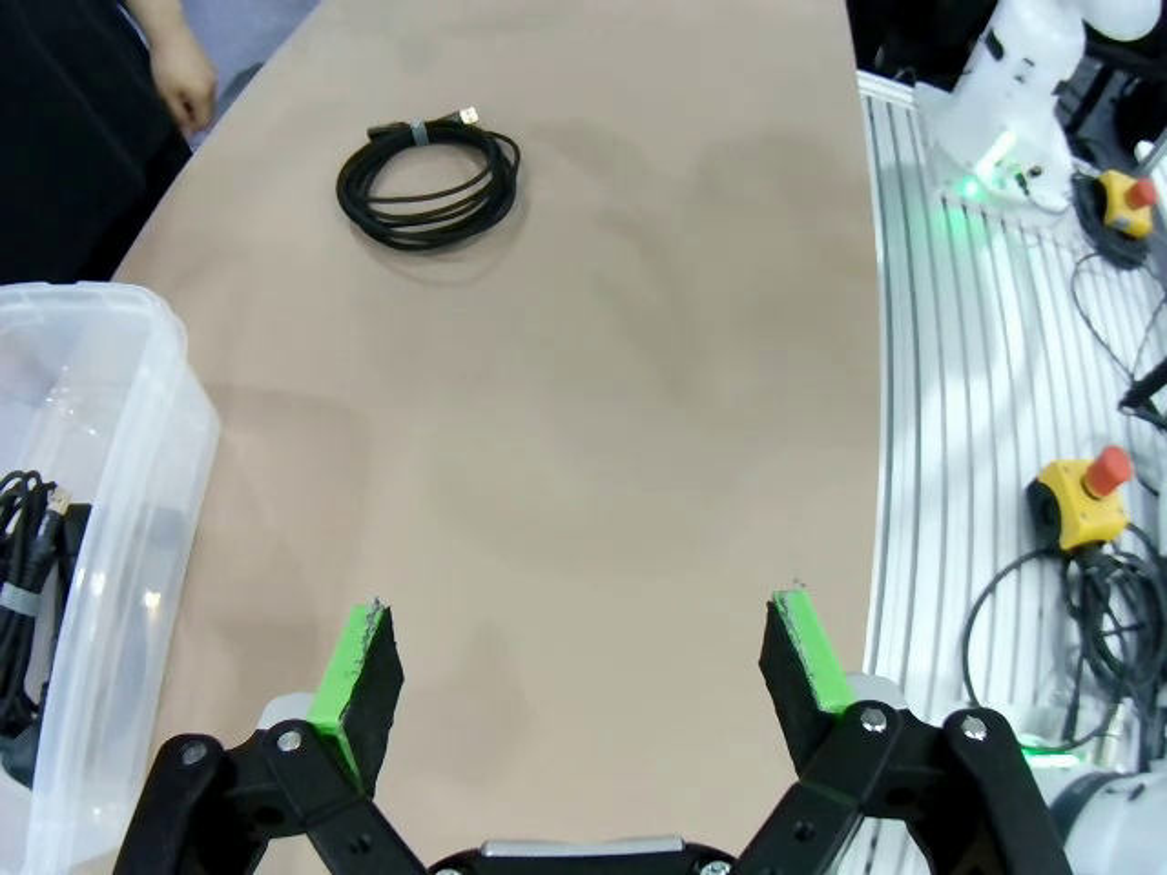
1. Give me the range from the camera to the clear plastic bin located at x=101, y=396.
roughly 386 millimeters
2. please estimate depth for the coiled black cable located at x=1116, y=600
roughly 491 millimeters
